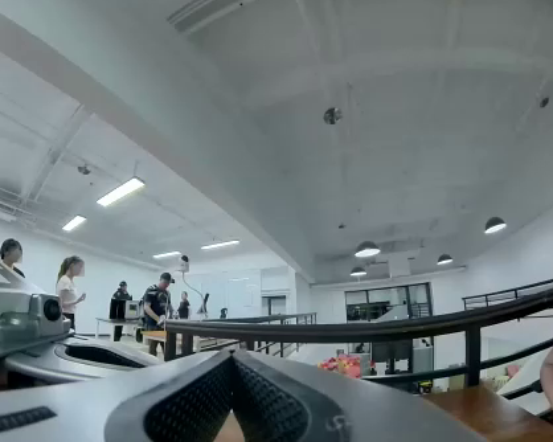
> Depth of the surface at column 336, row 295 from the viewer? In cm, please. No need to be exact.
653cm
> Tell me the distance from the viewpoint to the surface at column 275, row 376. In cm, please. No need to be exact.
7cm
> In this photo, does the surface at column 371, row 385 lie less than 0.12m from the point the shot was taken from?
yep
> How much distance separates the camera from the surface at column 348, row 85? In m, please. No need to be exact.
2.32m
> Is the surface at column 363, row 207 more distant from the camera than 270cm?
yep
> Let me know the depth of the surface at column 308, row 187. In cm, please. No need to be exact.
390cm
